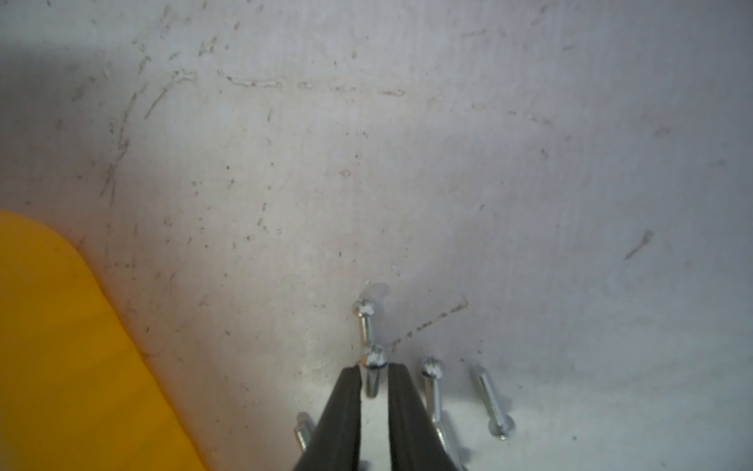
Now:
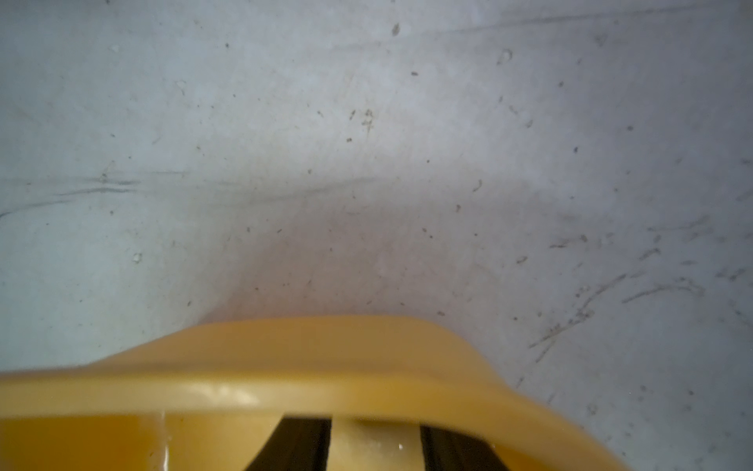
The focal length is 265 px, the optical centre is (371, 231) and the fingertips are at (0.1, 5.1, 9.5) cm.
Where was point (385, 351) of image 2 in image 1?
out of view
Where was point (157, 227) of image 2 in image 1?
out of view
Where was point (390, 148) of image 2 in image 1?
out of view
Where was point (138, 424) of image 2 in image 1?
out of view
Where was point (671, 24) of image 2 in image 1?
out of view
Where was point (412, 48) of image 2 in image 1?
out of view
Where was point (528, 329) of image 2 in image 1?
[92, 180]
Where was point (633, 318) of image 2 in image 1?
[158, 127]
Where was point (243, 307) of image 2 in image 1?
out of view
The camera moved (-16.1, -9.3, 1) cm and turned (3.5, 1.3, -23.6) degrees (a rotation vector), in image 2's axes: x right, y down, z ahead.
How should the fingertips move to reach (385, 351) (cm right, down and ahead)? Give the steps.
Same point in image 1: out of view, so can't triangulate
Estimated depth: about 8.7 cm
Right of the camera: about 0.5 cm
Down from the camera: about 3.7 cm
From the fingertips = (right, down, depth) - fingertips = (0.5, 3.7, 8.7) - (0.1, 5.1, 9.5) = (0.4, -1.4, -0.8) cm
Between the fingers? maybe
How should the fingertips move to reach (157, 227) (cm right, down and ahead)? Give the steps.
Same point in image 1: out of view, so can't triangulate
Estimated depth: about 11.2 cm
Right of the camera = (x - centre x) * depth / focal length = (157 - 371) * 11.2 / 265 = -9.0 cm
Down from the camera = (y - centre y) * depth / focal length = (227 - 231) * 11.2 / 265 = -0.2 cm
From the fingertips = (right, down, depth) - fingertips = (-9.0, -0.2, 11.2) - (0.1, 5.1, 9.5) = (-9.1, -5.3, 1.7) cm
Between the fingers? no
